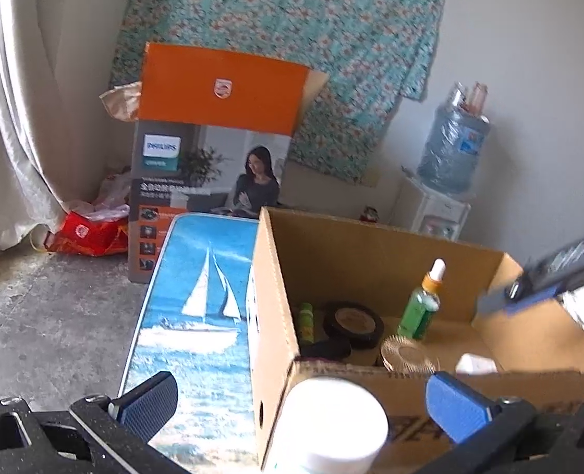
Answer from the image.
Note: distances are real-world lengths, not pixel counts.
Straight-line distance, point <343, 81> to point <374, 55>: 19.4 cm.
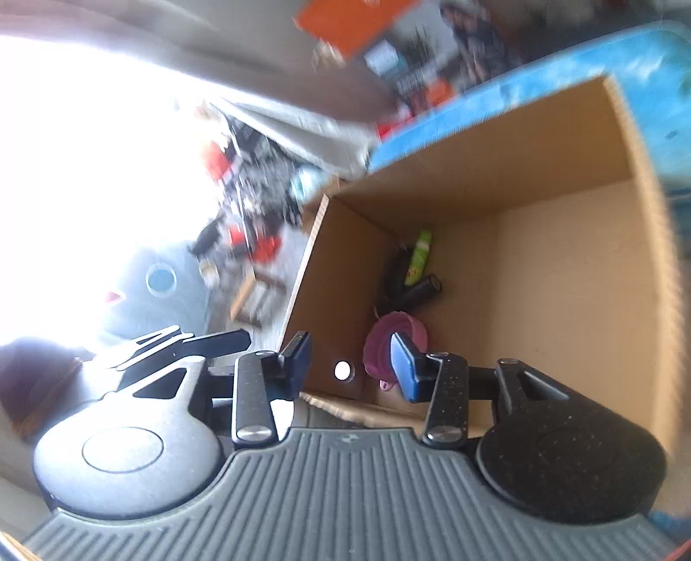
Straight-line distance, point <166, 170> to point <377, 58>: 189.5 cm.
